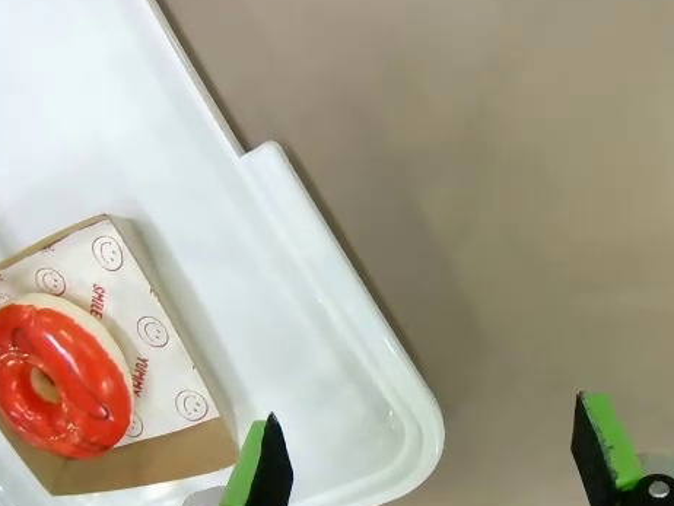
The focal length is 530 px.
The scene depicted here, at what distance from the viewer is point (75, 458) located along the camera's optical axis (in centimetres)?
24.3

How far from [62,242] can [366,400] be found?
0.170m

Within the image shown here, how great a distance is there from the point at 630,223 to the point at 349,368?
0.154 metres

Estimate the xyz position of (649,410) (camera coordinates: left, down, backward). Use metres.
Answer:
(-0.180, 0.092, -0.259)

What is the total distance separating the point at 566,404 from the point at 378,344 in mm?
120

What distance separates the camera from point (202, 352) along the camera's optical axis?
0.823ft

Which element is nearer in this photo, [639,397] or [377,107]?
[377,107]

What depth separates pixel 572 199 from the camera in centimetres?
22.5

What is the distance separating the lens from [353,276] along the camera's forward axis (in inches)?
8.41

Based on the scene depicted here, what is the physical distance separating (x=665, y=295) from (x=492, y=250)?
10.2 centimetres

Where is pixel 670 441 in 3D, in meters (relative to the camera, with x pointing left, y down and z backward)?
(-0.205, 0.117, -0.267)

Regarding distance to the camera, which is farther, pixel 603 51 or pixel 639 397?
pixel 639 397

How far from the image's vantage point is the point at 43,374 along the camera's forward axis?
23.1cm

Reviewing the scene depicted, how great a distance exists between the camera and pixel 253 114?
0.726 feet

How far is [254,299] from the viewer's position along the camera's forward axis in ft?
0.793

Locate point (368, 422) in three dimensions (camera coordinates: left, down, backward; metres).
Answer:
(-0.015, 0.085, -0.257)

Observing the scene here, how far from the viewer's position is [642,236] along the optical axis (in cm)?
22.8

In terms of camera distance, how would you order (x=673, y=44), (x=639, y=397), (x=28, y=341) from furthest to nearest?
(x=639, y=397) > (x=28, y=341) > (x=673, y=44)

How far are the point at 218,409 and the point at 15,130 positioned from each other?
0.556ft

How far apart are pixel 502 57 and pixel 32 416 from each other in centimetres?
28.4

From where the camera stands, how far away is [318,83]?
0.216 meters

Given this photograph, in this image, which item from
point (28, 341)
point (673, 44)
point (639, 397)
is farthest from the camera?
point (639, 397)
